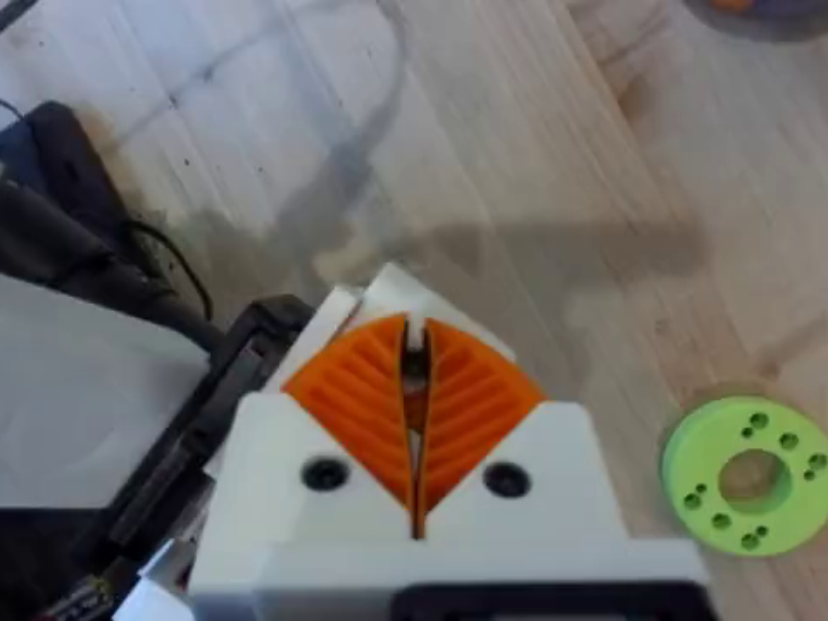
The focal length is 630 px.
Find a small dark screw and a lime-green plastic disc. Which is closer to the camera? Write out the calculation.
Small dark screw: at (506, 480), depth ≈ 11.9 cm
Lime-green plastic disc: at (756, 526), depth ≈ 35.0 cm
Comparison: 11.9 < 35.0
Closer: small dark screw
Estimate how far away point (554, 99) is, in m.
0.36
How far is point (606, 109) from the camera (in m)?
0.35
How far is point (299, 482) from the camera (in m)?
0.12
